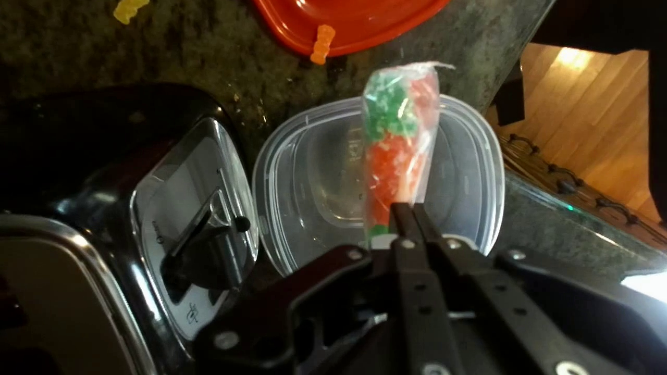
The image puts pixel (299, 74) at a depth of 30.8 cm.
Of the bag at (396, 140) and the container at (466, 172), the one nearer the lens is the bag.
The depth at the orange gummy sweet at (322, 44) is 28.3 cm.
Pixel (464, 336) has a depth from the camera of 8.8 cm.
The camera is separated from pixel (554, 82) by 117.5 cm.
